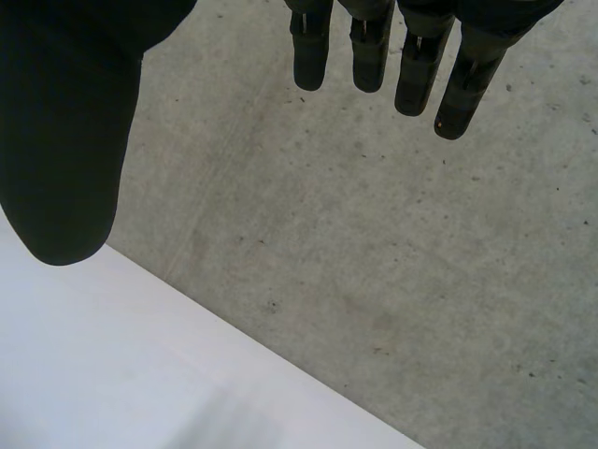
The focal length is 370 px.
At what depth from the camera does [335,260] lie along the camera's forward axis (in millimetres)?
658

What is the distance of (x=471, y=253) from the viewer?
616 millimetres

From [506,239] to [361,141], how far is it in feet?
0.956

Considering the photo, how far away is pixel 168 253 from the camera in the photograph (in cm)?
71.6

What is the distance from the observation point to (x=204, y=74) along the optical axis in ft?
2.235

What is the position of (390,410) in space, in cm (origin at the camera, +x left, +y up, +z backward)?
(-16.9, -33.8, -65.7)

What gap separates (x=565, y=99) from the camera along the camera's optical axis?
1.880 ft

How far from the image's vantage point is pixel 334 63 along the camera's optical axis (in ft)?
2.087

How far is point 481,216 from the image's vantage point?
609 millimetres

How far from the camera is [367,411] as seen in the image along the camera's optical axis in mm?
662

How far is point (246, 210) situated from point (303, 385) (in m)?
0.327

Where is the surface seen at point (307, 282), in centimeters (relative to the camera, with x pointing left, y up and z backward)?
(-2.2, -11.0, -67.0)

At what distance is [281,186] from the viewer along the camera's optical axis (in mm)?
668

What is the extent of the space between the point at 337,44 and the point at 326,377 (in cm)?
59.3

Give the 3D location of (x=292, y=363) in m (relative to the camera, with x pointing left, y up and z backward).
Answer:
(0.005, -0.263, -0.682)

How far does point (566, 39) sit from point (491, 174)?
0.755ft

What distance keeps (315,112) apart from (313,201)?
156 millimetres

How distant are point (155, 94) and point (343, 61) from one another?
14.11 inches
